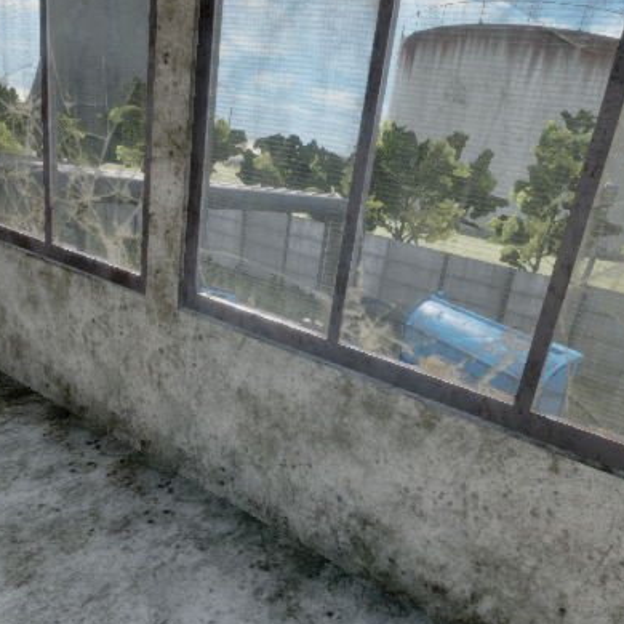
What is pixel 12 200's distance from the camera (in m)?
9.33

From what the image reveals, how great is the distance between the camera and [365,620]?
1.75 m

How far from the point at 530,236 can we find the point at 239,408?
2750 centimetres

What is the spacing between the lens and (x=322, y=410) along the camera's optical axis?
1.94 metres

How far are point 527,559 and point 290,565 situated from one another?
2.99 feet

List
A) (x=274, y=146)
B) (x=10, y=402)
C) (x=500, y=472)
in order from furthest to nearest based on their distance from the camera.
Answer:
(x=274, y=146)
(x=10, y=402)
(x=500, y=472)

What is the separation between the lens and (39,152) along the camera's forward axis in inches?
1539

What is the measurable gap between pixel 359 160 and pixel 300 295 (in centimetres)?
2272

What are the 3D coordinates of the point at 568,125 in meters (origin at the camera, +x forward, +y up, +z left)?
(23.56, 8.66, -12.11)

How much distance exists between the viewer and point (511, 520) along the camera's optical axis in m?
1.55

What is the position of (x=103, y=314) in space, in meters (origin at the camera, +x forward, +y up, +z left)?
(2.63, -0.02, 1.00)

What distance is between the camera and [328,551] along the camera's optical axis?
79.3 inches

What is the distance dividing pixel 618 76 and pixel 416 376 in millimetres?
1021

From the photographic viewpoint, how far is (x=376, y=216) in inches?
1176

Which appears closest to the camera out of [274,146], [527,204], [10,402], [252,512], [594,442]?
[594,442]

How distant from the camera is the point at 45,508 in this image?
2156 mm

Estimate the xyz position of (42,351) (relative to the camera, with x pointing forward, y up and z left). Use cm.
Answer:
(301, -23, 147)

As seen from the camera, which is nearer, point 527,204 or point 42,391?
point 42,391

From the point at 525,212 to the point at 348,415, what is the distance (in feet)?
84.4

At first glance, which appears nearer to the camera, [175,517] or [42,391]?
[175,517]

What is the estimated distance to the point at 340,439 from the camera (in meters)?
1.91

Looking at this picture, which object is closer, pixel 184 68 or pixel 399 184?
pixel 184 68

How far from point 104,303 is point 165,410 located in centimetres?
61
